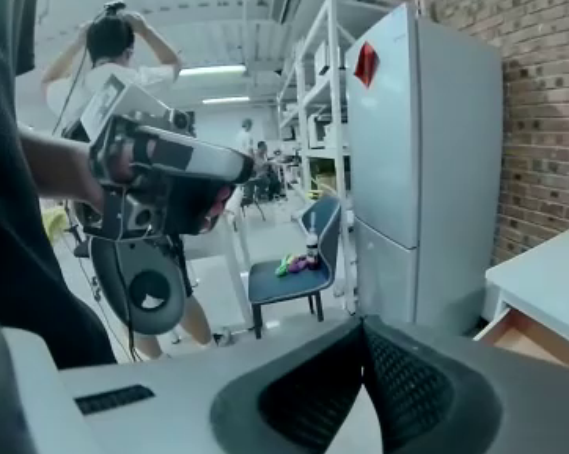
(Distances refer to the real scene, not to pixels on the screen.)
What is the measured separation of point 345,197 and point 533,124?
95.9cm

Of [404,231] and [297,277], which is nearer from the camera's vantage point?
[404,231]

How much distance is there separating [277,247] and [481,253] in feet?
6.596

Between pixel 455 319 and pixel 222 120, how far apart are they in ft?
14.248

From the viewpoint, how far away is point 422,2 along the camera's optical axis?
0.885m

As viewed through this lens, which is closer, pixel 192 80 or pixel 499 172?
pixel 499 172

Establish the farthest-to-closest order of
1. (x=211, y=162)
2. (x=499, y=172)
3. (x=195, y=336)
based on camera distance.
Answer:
(x=195, y=336)
(x=499, y=172)
(x=211, y=162)

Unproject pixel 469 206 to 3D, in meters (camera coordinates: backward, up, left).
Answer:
(-0.743, 0.067, -0.717)

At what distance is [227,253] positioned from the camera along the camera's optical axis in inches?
51.39

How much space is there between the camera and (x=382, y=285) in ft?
3.363

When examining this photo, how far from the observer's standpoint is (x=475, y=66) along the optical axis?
56.4cm

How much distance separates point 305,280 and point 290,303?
0.570m

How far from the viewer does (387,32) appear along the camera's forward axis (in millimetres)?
595

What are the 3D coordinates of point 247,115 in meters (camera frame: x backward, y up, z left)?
(-4.040, 1.916, 0.726)

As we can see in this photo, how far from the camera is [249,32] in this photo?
277.0 centimetres

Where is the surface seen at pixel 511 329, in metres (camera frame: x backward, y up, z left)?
(-0.456, -0.328, -0.614)

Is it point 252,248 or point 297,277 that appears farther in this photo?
point 252,248

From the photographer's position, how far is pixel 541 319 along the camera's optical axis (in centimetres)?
30.2

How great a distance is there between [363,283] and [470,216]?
26.76 inches

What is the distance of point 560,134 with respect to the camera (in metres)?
0.441

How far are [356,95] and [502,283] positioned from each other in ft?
2.993

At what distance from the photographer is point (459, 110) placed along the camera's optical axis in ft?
2.016

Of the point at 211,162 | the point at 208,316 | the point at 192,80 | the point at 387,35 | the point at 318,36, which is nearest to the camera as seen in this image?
the point at 211,162
